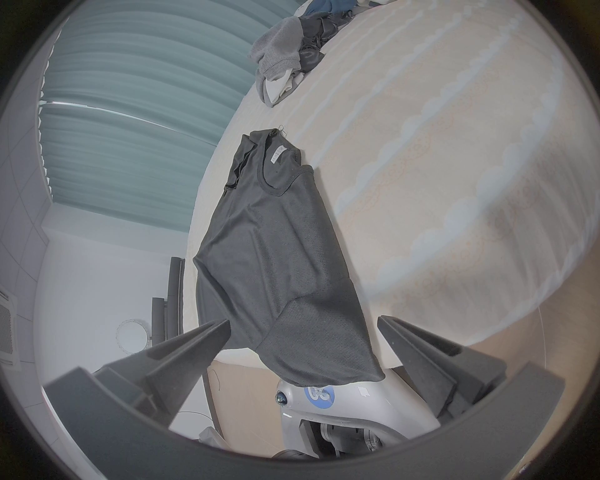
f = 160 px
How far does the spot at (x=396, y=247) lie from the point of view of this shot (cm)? around 10.0 centimeters
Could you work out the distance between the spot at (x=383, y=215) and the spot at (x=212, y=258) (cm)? around 44.0 centimeters
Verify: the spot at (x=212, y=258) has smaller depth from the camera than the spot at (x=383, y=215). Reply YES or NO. NO
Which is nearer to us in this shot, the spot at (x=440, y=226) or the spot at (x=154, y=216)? the spot at (x=440, y=226)
